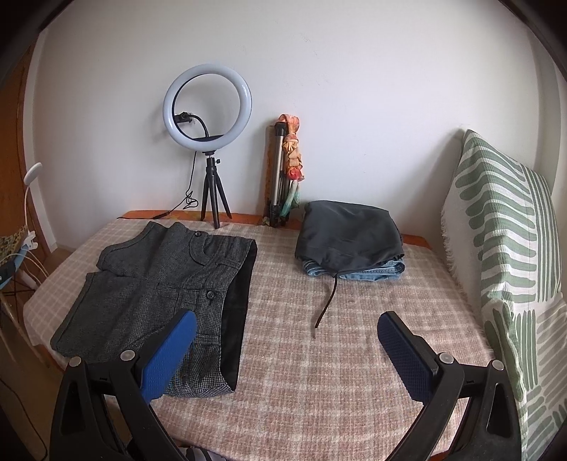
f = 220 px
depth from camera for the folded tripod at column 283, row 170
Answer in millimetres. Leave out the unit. 576
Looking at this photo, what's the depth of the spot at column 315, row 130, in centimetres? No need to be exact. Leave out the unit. 56
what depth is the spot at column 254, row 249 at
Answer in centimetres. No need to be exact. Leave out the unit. 52
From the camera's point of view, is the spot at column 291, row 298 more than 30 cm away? Yes
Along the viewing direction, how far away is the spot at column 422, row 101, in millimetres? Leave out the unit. 450
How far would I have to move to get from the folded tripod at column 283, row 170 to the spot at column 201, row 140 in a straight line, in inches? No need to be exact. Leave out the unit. 10
